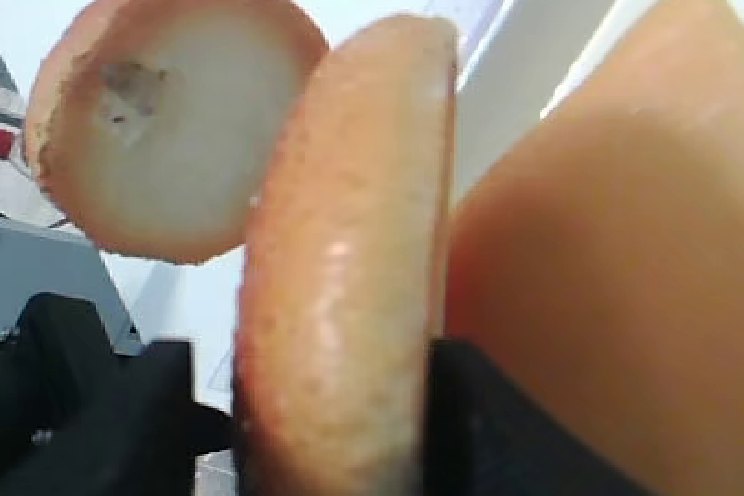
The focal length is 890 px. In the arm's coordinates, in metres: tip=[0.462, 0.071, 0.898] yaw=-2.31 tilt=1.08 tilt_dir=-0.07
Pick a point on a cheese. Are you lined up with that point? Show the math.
Cheese: at (673, 298)
Going straight down, the gripper lands at: (542, 435)
Gap right in the picture ≈ 0.027 m
Gap up in the picture ≈ 0.019 m
Picture right, in the arm's axes = (cos(yaw), sin(yaw)) = (cos(-2.31), sin(-2.31)) = (-0.674, -0.739)
Picture up, in the arm's axes = (-sin(yaw), cos(yaw)) = (0.739, -0.674)
Move = gap right × picture right + gap up × picture up = 0.027 × (-0.674, -0.739) + 0.019 × (0.739, -0.674) = (-0.004, -0.033) m
Target = tip + move = (0.462, 0.071) + (-0.004, -0.033) = (0.458, 0.038) m
Distance to move = √((-0.004)² + (-0.033)²) = 0.033 m
Lined up (within 0.02 m)? 0.033 ≥ 0.02, so no
